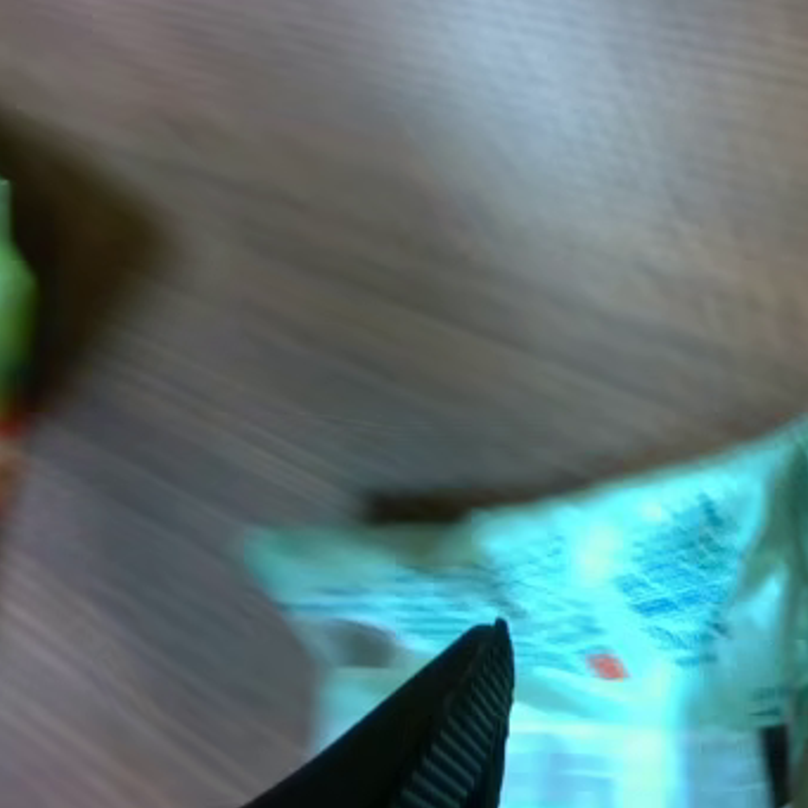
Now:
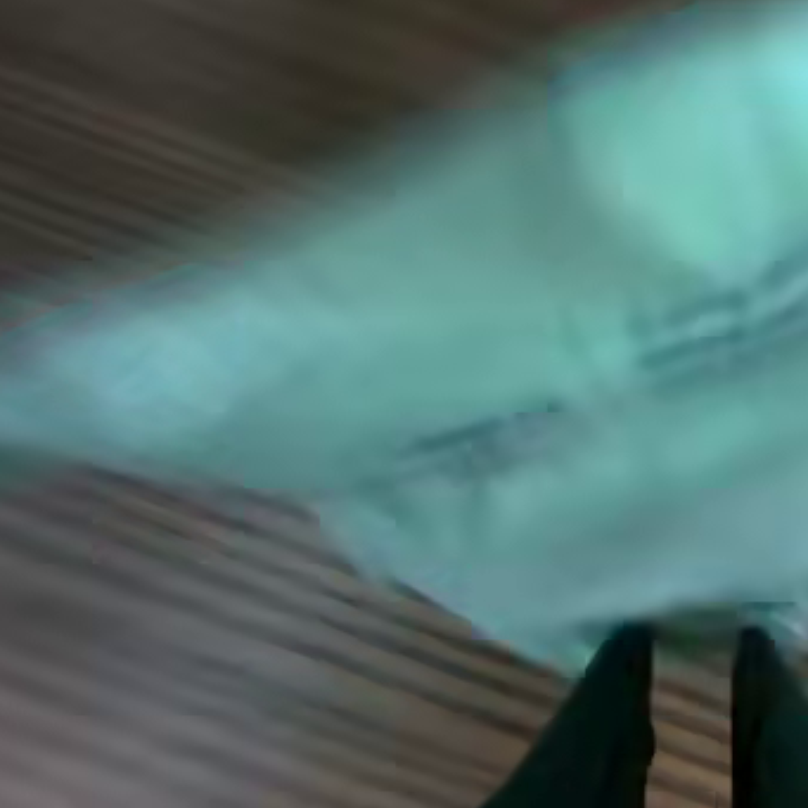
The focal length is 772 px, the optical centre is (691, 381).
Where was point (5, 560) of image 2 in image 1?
[204, 777]
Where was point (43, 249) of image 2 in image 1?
[230, 607]
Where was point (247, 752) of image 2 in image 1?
out of view
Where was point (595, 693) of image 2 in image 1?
on the gripper
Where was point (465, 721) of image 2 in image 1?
out of view
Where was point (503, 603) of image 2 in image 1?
out of view
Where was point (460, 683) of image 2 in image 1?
out of view
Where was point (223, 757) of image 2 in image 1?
out of view
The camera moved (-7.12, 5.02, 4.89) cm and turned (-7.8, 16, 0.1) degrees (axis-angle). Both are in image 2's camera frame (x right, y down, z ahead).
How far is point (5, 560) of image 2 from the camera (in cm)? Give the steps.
In image 1: (204, 777)
Lens distortion: too large to triangulate
Depth ≈ 11.7 cm
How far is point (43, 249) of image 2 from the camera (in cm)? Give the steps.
In image 1: (230, 607)
Lens distortion: too large to triangulate
Depth ≈ 10.5 cm
